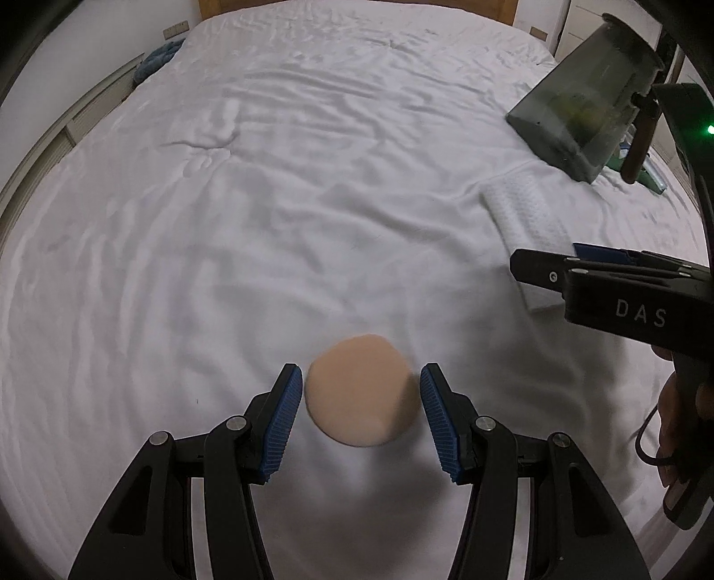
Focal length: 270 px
Query: Which has the lower depth value, the white bed sheet seen at (268,188) or the round beige puff seen at (362,390)? Tell me briefly.
Result: The round beige puff sits closer.
Query: Let's figure out how wide the round beige puff seen at (362,390) is. Tell me briefly.
Result: Somewhere near 0.052 m.
